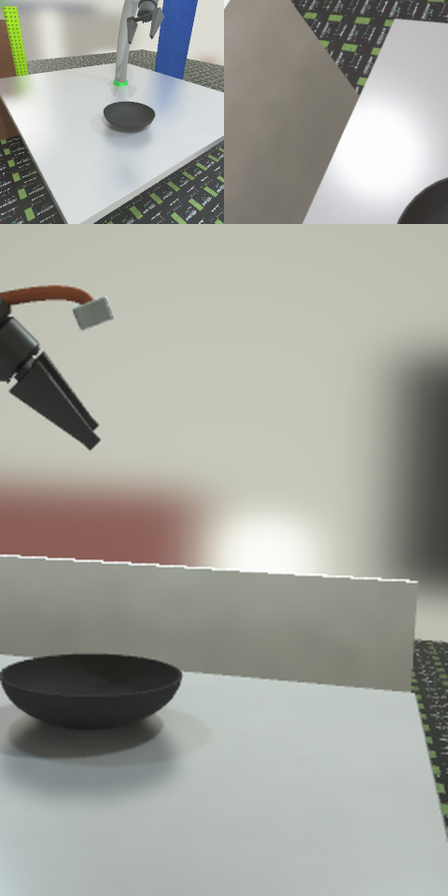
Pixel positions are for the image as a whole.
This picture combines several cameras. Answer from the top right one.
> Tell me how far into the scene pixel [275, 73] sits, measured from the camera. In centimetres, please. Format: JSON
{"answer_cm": 71.0}
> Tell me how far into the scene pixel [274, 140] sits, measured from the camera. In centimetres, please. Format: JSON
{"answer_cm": 75.1}
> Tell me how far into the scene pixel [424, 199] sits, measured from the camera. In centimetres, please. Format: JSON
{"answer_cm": 35.9}
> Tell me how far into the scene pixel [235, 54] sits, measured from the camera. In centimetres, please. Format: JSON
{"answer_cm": 62.0}
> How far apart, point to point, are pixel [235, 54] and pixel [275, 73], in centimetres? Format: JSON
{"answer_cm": 10.9}
